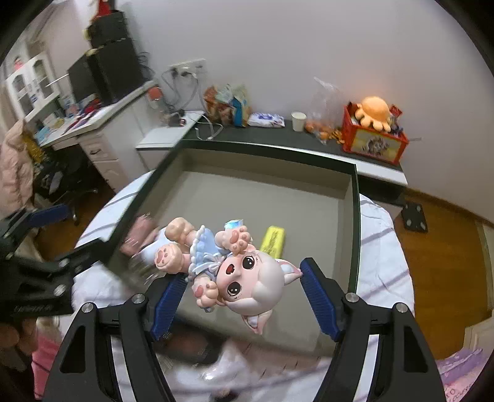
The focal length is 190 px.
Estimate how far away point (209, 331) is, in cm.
16.1
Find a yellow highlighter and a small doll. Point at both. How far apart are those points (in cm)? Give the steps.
Yellow highlighter: pixel (273, 240), depth ≈ 22.2 cm
Small doll: pixel (230, 274), depth ≈ 9.6 cm
Offset in the image plane ≈ 4.2 cm
Depth offset = 22.2 - 9.6 = 12.6 cm
Straight-line distance = sqrt(offset in the image plane^2 + depth offset^2) = sqrt(4.2^2 + 12.6^2) = 13.3 cm
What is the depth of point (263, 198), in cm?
27.8
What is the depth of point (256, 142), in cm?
88.1
